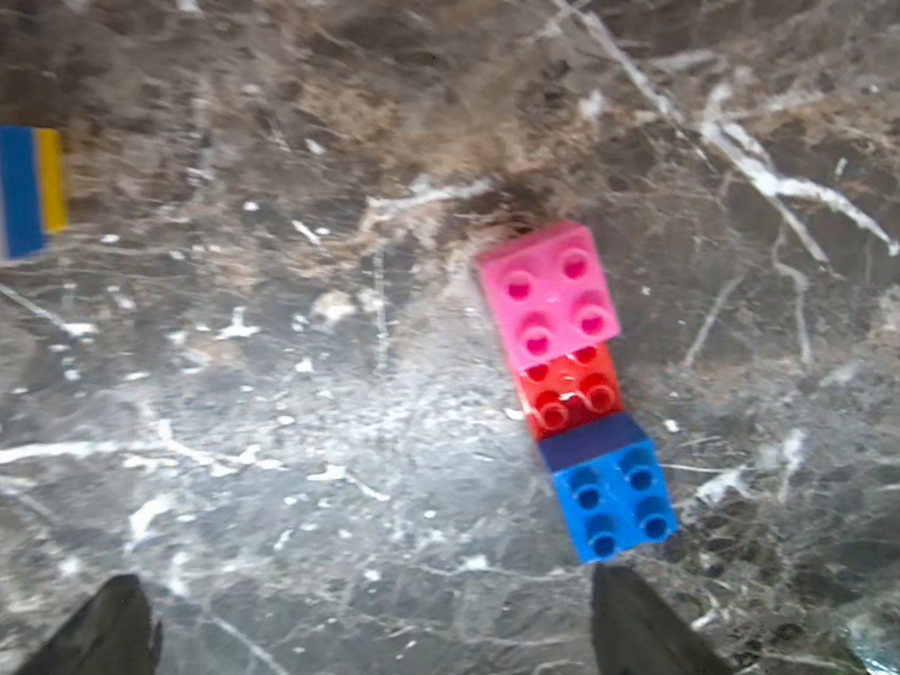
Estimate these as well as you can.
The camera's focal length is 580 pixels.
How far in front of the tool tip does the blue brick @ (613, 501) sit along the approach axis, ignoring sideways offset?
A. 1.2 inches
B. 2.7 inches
B
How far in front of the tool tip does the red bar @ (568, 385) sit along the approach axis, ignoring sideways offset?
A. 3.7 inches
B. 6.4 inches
A
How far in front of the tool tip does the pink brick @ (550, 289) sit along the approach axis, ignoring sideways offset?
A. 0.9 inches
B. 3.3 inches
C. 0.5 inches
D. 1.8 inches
B
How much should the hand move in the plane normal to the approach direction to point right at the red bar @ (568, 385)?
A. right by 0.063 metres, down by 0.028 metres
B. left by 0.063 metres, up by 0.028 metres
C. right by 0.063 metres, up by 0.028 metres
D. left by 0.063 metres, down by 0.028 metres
A
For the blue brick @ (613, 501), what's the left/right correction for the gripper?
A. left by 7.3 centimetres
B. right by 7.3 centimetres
B
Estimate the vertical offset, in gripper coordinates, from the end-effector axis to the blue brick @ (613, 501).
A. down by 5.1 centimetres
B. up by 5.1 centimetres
A
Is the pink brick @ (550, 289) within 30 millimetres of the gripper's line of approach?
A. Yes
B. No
B
